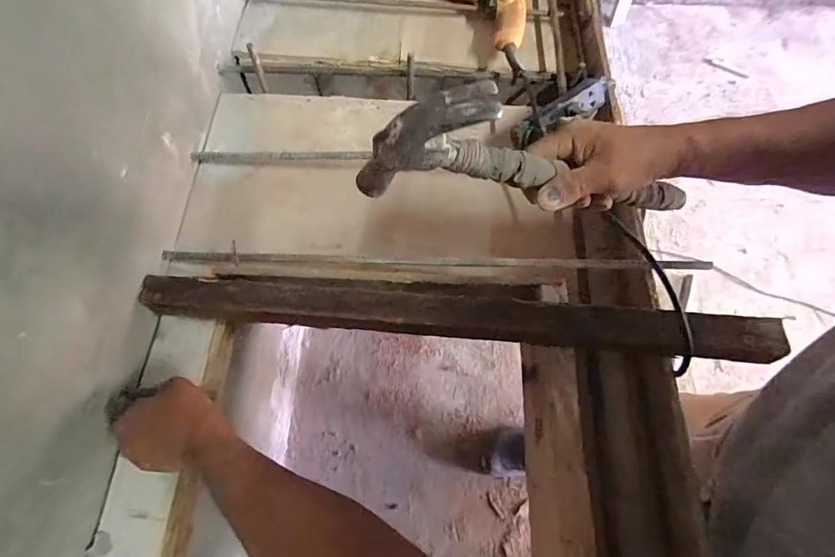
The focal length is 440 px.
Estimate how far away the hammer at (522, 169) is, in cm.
38.2
